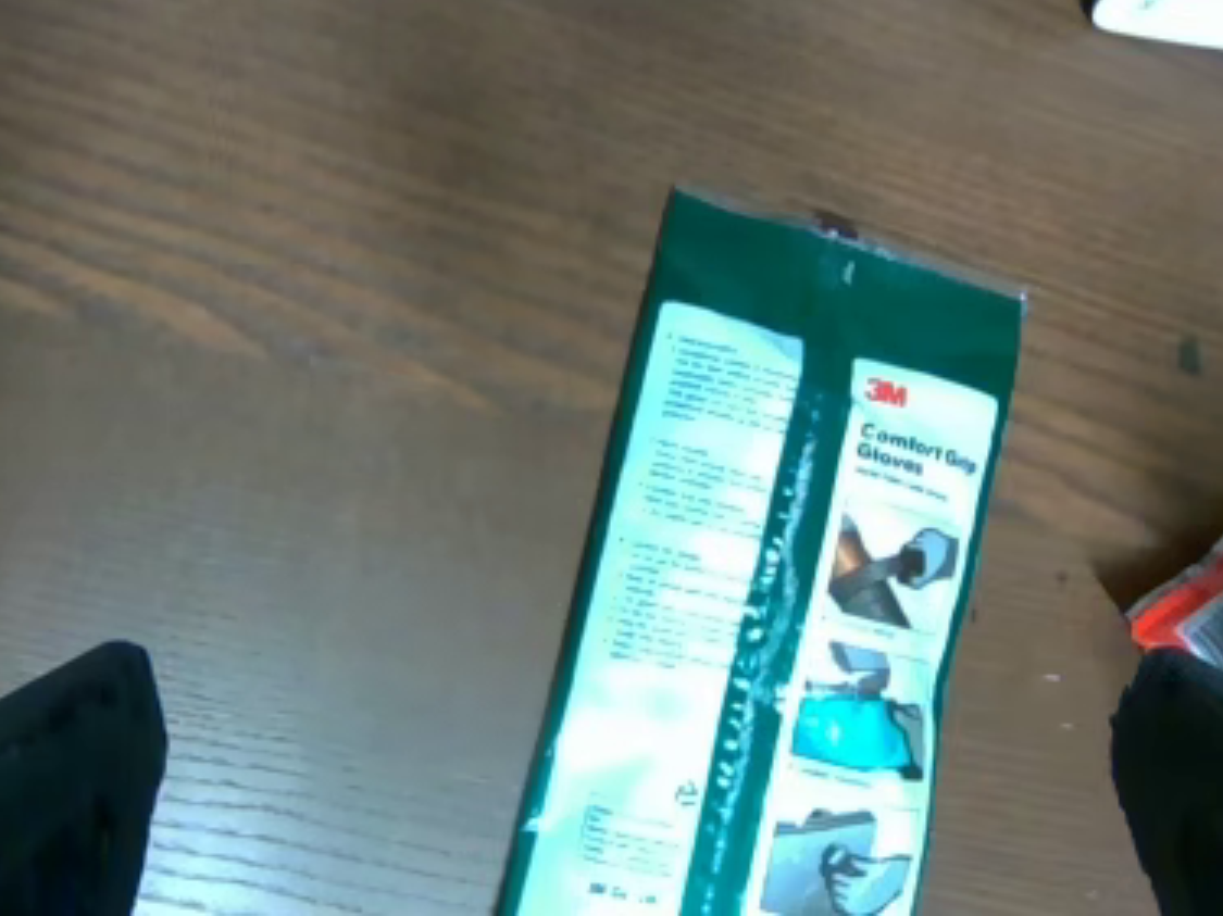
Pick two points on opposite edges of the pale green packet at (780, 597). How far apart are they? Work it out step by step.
Physical size ≈ 13.0 cm
Edge pixels: (590, 552), (954, 638)
Size in pixels = √((954 − 590)² + (638 − 552)²) = 374 px
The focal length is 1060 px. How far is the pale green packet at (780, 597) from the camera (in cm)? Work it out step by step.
Distance = focal length × physical size ÷ size in pixels = 1060 × 13.0 ÷ 374 = 36.8 cm
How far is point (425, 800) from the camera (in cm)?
33.1
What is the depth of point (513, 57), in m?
0.372
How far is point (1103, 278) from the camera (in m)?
0.414
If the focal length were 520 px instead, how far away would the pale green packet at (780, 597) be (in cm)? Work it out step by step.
Distance = focal length × physical size ÷ size in pixels = 520 × 13.0 ÷ 374 = 18.1 cm
